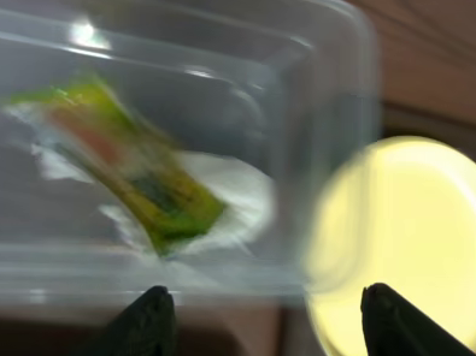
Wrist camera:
Reading the image from its right edge, does the white crumpled scrap located at x=236, y=195 come later than the snack wrapper located at x=117, y=166?
no
If the white crumpled scrap located at x=236, y=195 and the snack wrapper located at x=117, y=166 traded places, would the snack wrapper located at x=117, y=166 end up to the left or right of the white crumpled scrap located at x=236, y=195?
right
